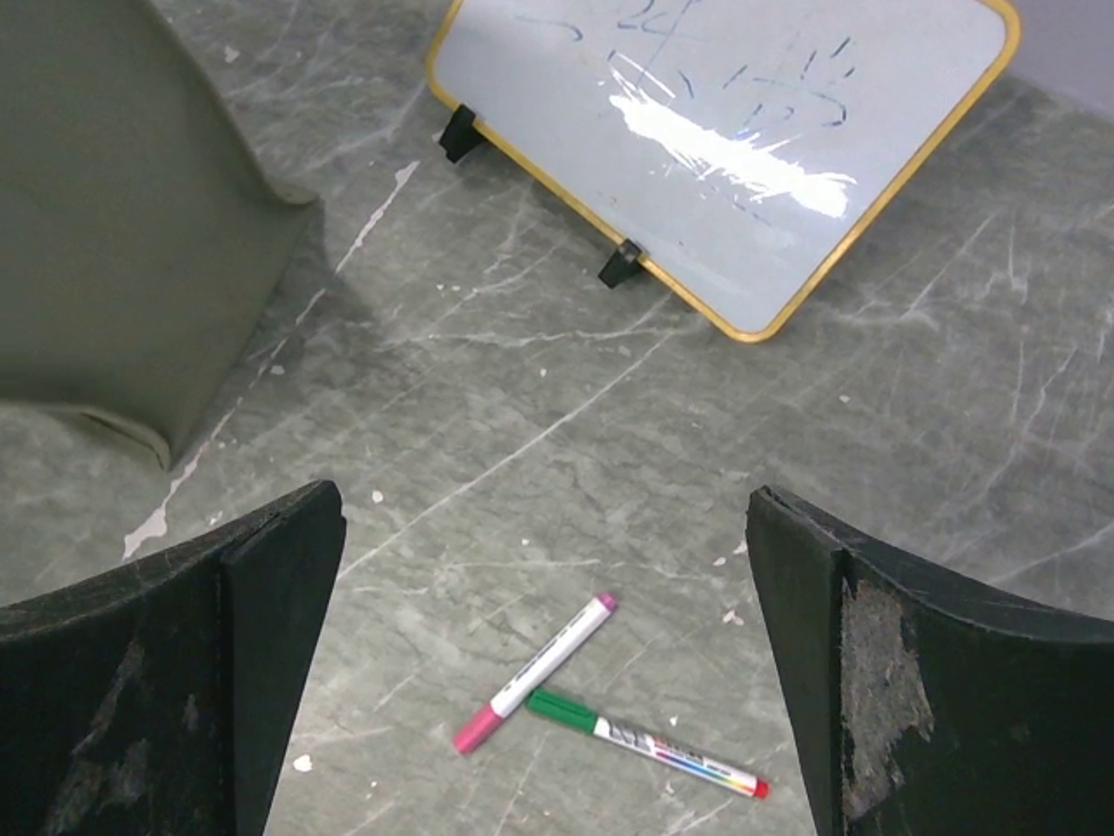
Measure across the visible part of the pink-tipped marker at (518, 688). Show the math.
Actual size ~ 12.3 cm
Opposite edges: (457, 750), (611, 596)
Apparent size = sqrt((611 - 457)**2 + (750 - 596)**2) = 218 px
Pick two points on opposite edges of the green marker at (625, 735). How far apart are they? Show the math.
Actual size ~ 14.1 cm
Opposite edges: (530, 697), (767, 793)
Apparent size = sqrt((767 - 530)**2 + (793 - 697)**2) = 256 px
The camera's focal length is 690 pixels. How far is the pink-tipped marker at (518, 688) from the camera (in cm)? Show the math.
Distance from the camera = focal length * actual size / apparent size = 690 * 12.3 / 218 = 38.9 cm
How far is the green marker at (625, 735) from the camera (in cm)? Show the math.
Distance from the camera = focal length * actual size / apparent size = 690 * 14.1 / 256 = 38.0 cm
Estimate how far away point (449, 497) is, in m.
0.429
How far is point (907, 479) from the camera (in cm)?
41.7
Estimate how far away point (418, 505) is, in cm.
42.8
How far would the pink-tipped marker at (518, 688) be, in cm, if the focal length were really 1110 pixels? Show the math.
Distance from the camera = focal length * actual size / apparent size = 1110 * 12.3 / 218 = 62.6 cm
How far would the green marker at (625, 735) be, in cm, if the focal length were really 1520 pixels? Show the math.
Distance from the camera = focal length * actual size / apparent size = 1520 * 14.1 / 256 = 83.7 cm
